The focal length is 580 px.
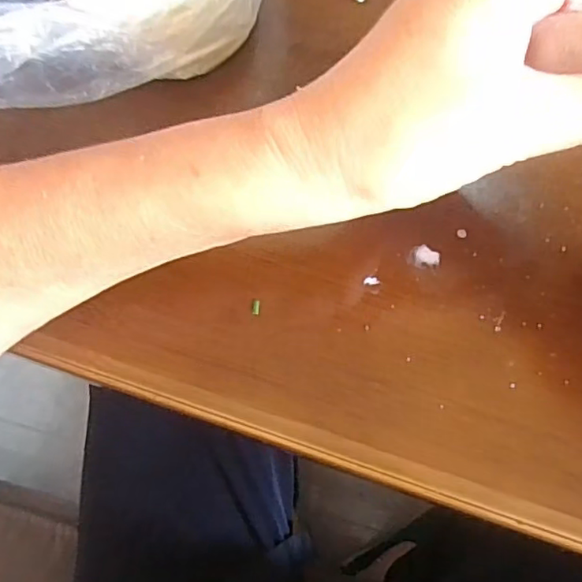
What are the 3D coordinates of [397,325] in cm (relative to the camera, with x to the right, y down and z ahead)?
(4.9, 1.7, 25.7)

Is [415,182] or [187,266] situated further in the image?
[187,266]

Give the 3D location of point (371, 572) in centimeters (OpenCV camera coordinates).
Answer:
(12.1, 42.3, 82.0)

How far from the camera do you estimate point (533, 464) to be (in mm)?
234

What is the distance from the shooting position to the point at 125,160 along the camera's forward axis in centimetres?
19.1

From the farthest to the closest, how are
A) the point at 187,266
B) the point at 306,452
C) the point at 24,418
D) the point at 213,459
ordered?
the point at 24,418
the point at 213,459
the point at 187,266
the point at 306,452

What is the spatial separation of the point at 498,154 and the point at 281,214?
7.2 cm

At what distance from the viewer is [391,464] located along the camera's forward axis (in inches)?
9.35

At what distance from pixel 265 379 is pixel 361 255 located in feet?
0.242

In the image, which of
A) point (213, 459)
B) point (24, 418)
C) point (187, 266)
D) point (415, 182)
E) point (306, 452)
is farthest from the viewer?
point (24, 418)

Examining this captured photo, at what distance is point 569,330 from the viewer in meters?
0.253

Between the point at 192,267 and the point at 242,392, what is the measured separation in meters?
0.065

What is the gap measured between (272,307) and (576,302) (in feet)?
0.457

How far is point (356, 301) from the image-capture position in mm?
262

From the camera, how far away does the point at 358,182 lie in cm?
17.7

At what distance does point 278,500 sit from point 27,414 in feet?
1.996

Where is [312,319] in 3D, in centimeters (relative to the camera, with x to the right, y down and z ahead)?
(1.1, 1.5, 26.0)

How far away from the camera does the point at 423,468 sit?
0.236m

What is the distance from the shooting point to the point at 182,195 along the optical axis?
0.613ft

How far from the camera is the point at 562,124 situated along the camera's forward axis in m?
0.179

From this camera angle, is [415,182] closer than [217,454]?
Yes

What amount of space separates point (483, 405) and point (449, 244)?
7.7 centimetres

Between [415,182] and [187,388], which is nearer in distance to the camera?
[415,182]
